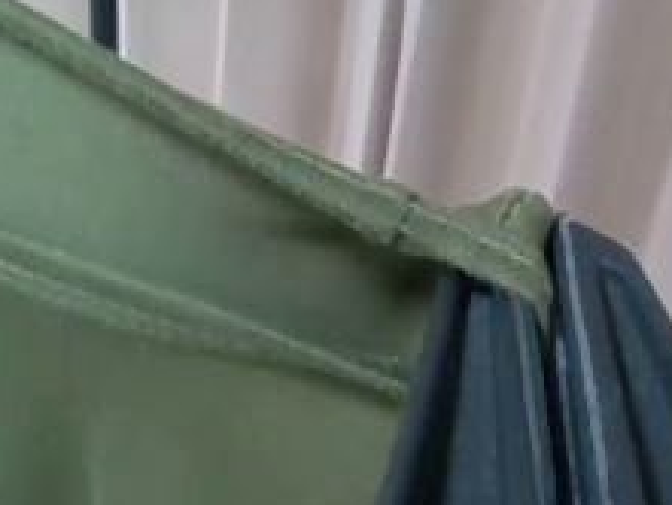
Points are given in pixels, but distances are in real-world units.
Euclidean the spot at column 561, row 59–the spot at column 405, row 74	152 millimeters.
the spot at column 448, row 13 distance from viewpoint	854 millimeters.
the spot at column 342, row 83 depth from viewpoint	986 millimeters.
